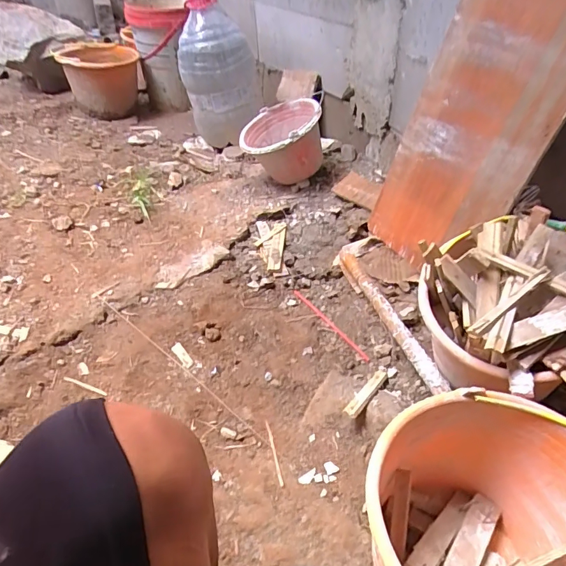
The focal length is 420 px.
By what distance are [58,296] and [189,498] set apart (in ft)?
2.88

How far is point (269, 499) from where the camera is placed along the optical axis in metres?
0.68

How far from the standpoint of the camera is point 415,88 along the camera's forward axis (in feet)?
3.78

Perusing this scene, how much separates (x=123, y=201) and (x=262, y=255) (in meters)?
0.53

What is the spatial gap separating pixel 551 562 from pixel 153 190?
4.167 ft

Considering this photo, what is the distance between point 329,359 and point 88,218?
0.84 meters

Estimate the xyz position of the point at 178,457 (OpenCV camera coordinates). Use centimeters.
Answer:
(-7.3, 12.1, 29.4)

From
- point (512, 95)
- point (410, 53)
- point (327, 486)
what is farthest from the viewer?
point (410, 53)

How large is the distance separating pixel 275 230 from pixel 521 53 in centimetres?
65.7

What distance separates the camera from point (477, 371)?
0.62m

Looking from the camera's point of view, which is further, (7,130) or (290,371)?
(7,130)

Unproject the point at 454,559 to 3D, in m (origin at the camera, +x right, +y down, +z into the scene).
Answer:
(0.227, 0.367, 0.563)

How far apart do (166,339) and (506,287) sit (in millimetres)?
670

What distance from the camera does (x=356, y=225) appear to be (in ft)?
3.77

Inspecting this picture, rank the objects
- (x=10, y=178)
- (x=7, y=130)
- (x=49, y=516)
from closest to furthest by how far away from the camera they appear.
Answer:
(x=49, y=516)
(x=10, y=178)
(x=7, y=130)

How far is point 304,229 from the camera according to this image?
3.837ft

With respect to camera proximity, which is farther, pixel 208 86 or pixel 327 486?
pixel 208 86

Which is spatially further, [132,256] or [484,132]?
[132,256]

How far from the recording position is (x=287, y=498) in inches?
26.69

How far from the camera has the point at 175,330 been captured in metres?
0.94

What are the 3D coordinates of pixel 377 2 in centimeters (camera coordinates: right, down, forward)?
(24.6, -73.5, 111.3)

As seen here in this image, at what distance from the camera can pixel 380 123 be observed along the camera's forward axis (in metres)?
1.35

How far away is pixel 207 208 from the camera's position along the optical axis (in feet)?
4.29
